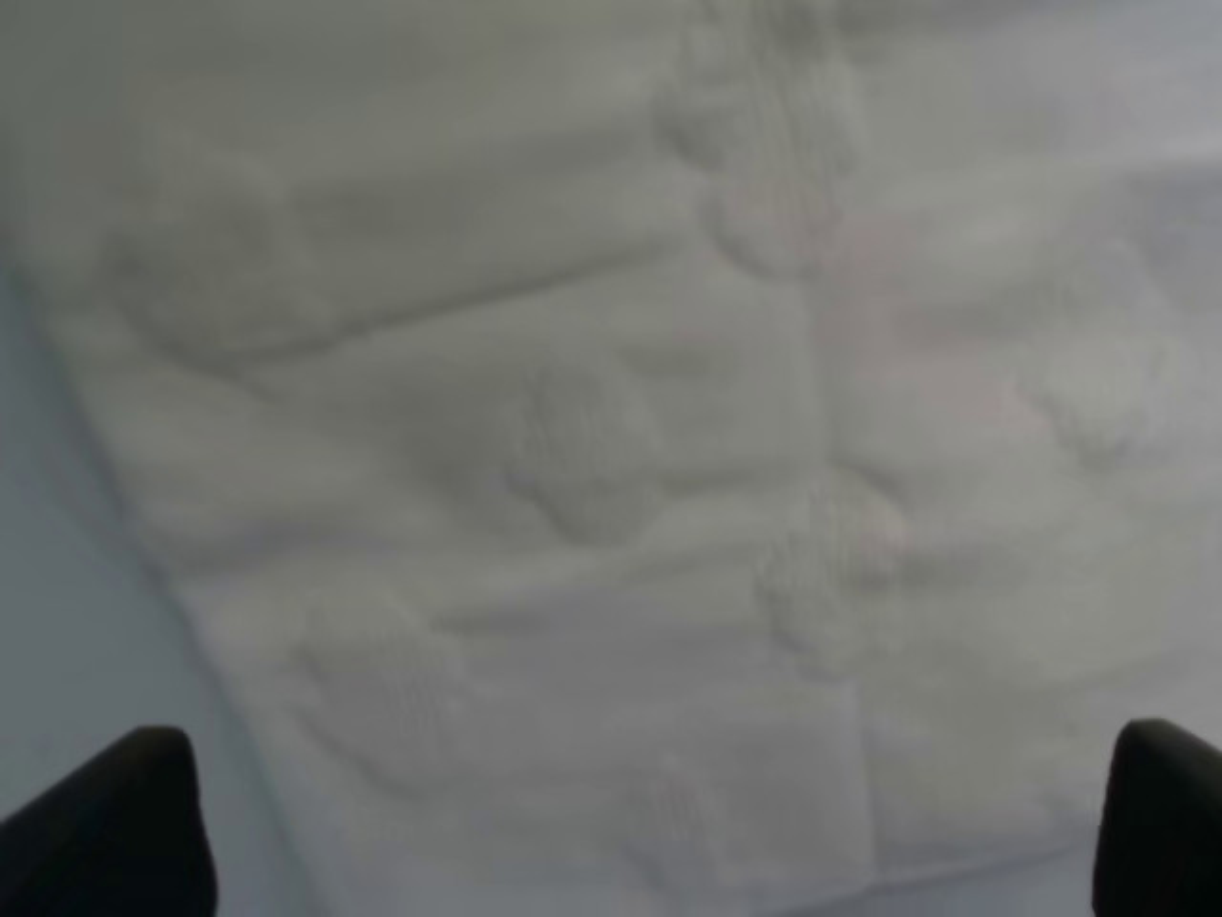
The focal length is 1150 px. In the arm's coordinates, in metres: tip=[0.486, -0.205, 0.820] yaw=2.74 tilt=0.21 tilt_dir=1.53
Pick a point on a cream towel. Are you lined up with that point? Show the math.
Cream towel: pixel (611, 440)
Spot straight below the gripper: (598, 375)
Gap right in the picture ≈ 0.002 m
Gap up in the picture ≈ -0.012 m
Picture right, in the arm's axes = (cos(yaw), sin(yaw)) = (cos(2.74), sin(2.74)) = (-0.920, 0.391)
Picture up, in the arm's axes = (-sin(yaw), cos(yaw)) = (-0.391, -0.920)
Move = gap right × picture right + gap up × picture up = 0.002 × (-0.920, 0.391) + (-0.012) × (-0.391, -0.920) = (0.003, 0.012) m
Target = tip + move = (0.486, -0.205) + (0.003, 0.012) = (0.489, -0.193) m
Distance to move = √(0.003² + 0.012²) = 0.012 m
Lined up (within 0.02 m)? 0.012 < 0.02, so yes
